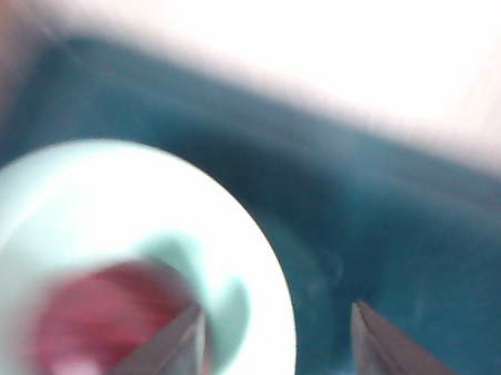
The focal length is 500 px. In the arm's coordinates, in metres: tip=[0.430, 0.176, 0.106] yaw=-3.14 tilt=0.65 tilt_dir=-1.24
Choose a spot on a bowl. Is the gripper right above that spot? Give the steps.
Bowl: at (254, 303)
Where the gripper would land: (322, 322)
Offset right in the image ≈ -0.022 m
Offset up in the image ≈ 0.006 m
Image right, in the arm's axes = (cos(yaw), sin(yaw)) = (cos(-3.14), sin(-3.14)) = (-1.000, -0.002)
Image up, in the arm's axes = (-sin(yaw), cos(yaw)) = (0.002, -1.000)
Move = offset right × image right + offset up × image up = -0.022 × (-1.000, -0.002) + 0.006 × (0.002, -1.000) = (0.022, -0.006) m
Target = tip + move = (0.430, 0.176) + (0.022, -0.006) = (0.452, 0.170) m
Distance to move = √(0.022² + (-0.006)²) = 0.023 m
Lined up (within 0.02 m)? 0.023 ≥ 0.02, so no
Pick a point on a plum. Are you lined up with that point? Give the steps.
Plum: at (95, 330)
Where the gripper would land: (322, 322)
Offset right in the image ≈ -0.075 m
Offset up in the image ≈ -0.004 m
Image right, in the arm's axes = (cos(yaw), sin(yaw)) = (cos(-3.14), sin(-3.14)) = (-1.000, -0.002)
Image up, in the arm's axes = (-sin(yaw), cos(yaw)) = (0.002, -1.000)
Move = offset right × image right + offset up × image up = -0.075 × (-1.000, -0.002) + (-0.004) × (0.002, -1.000) = (0.075, 0.004) m
Target = tip + move = (0.430, 0.176) + (0.075, 0.004) = (0.505, 0.180) m
Distance to move = √(0.075² + 0.004²) = 0.075 m
Lined up (within 0.02 m)? 0.075 ≥ 0.02, so no
